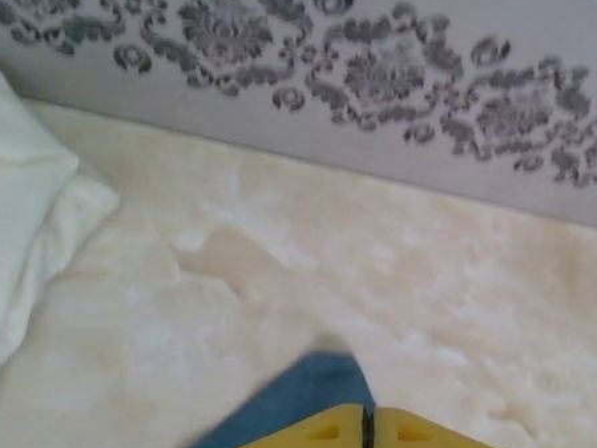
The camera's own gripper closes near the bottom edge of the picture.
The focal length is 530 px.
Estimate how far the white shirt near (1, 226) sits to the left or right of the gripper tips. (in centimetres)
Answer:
12.4 cm to the left
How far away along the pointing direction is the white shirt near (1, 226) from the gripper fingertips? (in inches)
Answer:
3.5 in
